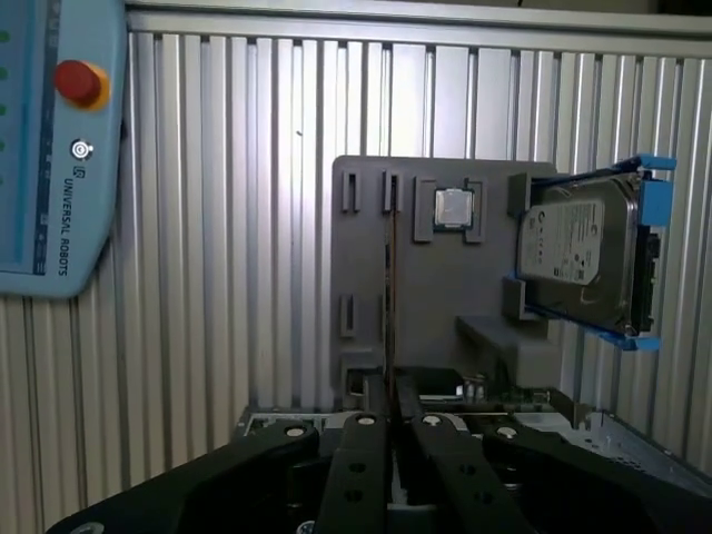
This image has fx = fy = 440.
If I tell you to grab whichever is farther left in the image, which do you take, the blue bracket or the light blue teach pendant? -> the light blue teach pendant
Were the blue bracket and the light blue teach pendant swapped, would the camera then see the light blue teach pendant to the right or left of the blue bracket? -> right
